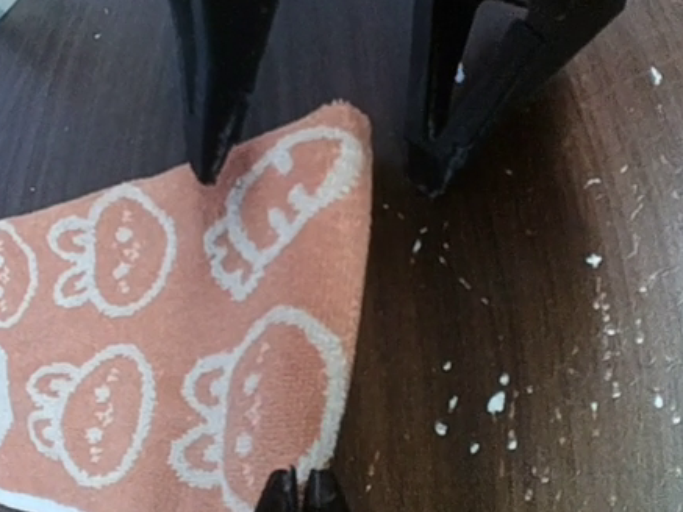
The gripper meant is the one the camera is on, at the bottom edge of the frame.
Shift the hand to face the cloth at pixel [193, 253]: how much over and up or down in cm? Roughly is fine.

Left by 4 centimeters, up by 1 centimeter

How far ahead of the fingertips, in the direction they point, is the cloth at pixel [193, 253] in cm? Roughly is fine.

9 centimeters

